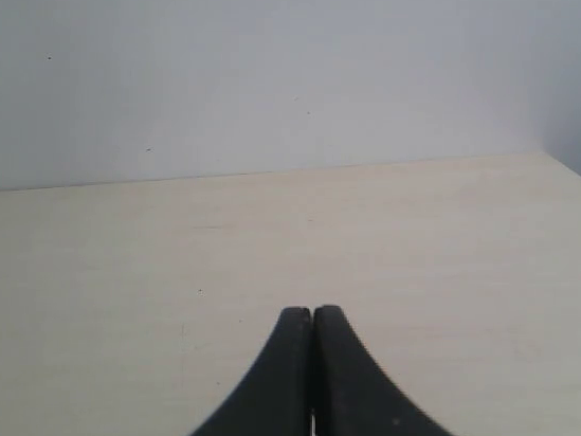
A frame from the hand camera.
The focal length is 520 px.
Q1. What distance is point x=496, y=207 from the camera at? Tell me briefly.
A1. Roughly 569 millimetres.

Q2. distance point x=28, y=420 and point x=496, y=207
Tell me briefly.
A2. I'd say 474 millimetres.

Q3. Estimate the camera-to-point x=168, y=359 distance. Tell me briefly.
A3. It's roughly 383 millimetres from the lens.

